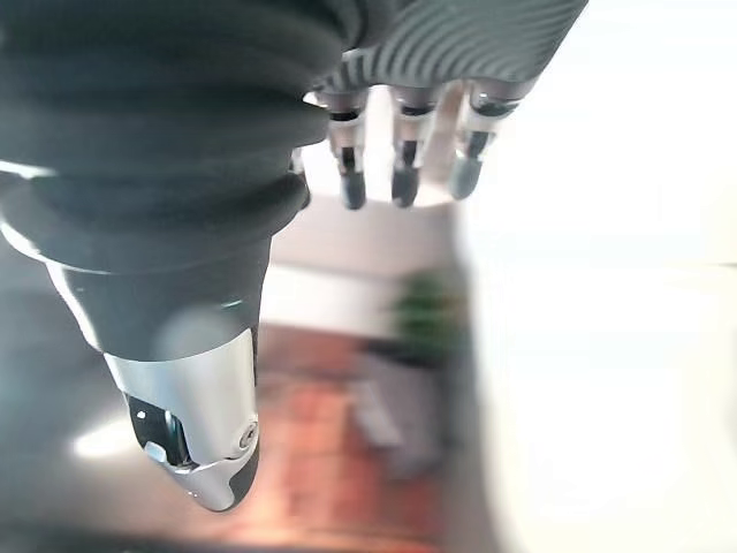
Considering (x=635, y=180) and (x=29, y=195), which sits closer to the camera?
(x=29, y=195)

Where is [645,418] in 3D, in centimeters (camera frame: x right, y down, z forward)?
(36.6, 15.7, 45.6)

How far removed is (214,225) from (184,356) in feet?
0.13

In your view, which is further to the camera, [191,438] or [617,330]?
[617,330]

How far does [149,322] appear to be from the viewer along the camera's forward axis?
76mm

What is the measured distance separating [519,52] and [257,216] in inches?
2.18

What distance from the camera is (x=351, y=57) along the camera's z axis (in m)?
0.06

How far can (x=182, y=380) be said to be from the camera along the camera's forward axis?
0.09m

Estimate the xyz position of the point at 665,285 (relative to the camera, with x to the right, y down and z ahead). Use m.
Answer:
(0.380, -0.010, 0.445)

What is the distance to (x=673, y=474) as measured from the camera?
0.42 metres

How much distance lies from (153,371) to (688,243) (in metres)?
0.56

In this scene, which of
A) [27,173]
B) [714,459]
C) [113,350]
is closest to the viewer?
[27,173]

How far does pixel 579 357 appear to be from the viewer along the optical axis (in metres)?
0.57

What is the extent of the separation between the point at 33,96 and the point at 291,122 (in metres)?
0.03

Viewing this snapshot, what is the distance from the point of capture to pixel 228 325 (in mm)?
84

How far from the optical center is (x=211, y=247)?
0.212 ft

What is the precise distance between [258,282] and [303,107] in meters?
0.04

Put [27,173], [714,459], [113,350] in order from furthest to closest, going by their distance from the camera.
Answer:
[714,459]
[113,350]
[27,173]

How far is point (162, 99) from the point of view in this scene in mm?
45

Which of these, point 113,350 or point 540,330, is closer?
point 113,350

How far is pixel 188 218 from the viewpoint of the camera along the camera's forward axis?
0.06 m

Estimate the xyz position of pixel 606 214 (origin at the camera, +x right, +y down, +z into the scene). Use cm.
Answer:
(37.8, -11.7, 54.6)

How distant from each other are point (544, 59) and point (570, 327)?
618 millimetres
